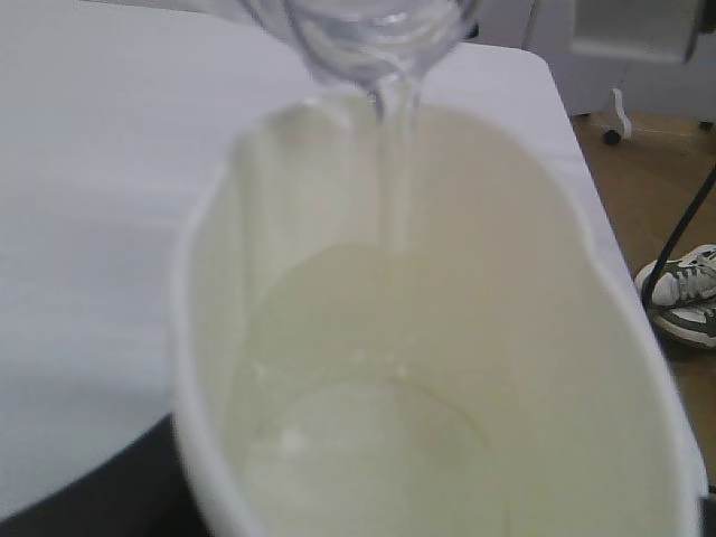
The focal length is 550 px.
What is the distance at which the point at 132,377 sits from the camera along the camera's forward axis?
0.665ft

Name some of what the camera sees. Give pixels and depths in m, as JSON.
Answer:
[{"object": "shoe", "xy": [681, 298], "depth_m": 1.094}, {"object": "caster leg", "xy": [614, 118], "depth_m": 1.679}]

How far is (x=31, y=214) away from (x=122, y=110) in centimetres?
10.6

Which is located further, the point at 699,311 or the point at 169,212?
the point at 699,311

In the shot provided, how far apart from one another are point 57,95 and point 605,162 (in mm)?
1534

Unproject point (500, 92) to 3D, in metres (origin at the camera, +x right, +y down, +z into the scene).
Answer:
(0.104, -0.115, 0.402)

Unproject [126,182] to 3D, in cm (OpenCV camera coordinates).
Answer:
(-12.1, -3.5, 29.1)

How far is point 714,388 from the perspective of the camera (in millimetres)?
1036

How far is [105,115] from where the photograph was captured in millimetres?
340

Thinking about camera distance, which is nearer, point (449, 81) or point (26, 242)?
point (26, 242)

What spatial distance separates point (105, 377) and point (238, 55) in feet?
0.956

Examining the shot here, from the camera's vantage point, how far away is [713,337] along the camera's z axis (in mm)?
1076

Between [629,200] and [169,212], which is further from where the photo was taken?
[629,200]

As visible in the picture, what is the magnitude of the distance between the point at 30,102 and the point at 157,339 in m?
0.219

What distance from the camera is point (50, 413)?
190 millimetres

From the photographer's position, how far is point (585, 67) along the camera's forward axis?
1613 mm

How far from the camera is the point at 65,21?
1.442 feet

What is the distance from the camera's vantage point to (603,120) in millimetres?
1716
